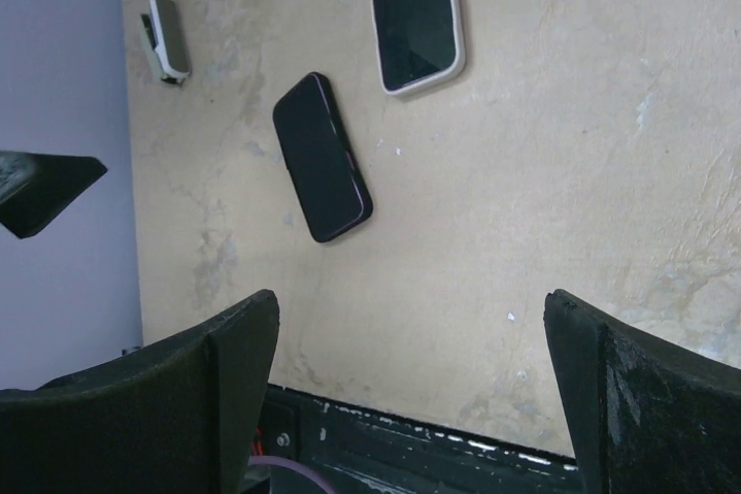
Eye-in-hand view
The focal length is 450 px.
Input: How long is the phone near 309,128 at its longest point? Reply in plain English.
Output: It measures roughly 14.9 cm.
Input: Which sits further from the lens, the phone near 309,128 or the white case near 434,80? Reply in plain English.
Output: the phone
